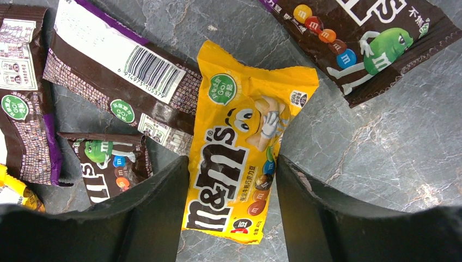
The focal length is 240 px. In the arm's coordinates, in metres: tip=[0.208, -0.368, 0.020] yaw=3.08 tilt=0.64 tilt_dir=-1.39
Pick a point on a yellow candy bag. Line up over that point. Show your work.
Yellow candy bag: pixel (240, 158)
Where the gripper would land: (231, 161)
Offset right in the image ~ 0.008 m
Offset up in the image ~ 0.011 m
Image right, in the arm's axes = (cos(yaw), sin(yaw)) = (cos(3.08), sin(3.08)) = (-0.998, 0.062)
Image up, in the arm's axes = (-sin(yaw), cos(yaw)) = (-0.062, -0.998)
Move = offset right * image right + offset up * image up = 0.008 * (-0.998, 0.062) + 0.011 * (-0.062, -0.998) = (-0.009, -0.010) m
Target = tip + move = (0.208, -0.368) + (-0.009, -0.010) = (0.199, -0.378) m
Distance to move = sqrt((-0.009)**2 + (-0.010)**2) = 0.013 m
Lined up already (within 0.02 m)? 0.013 < 0.02, so yes
